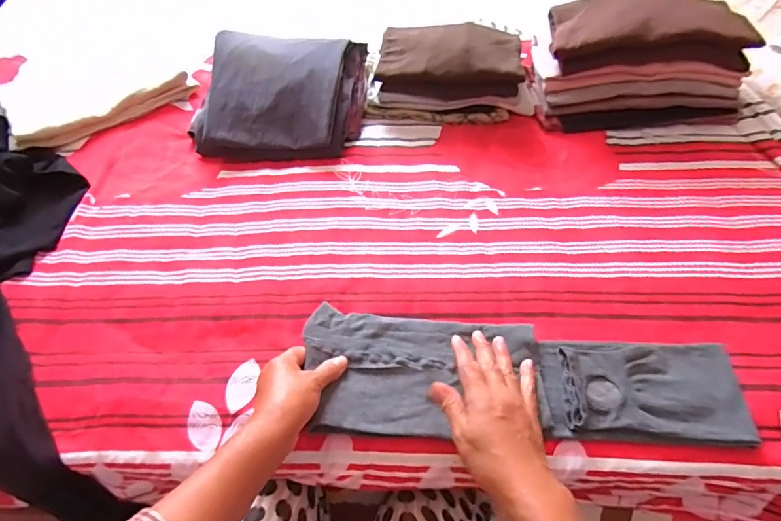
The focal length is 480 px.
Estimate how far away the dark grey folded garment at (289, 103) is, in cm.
79.8
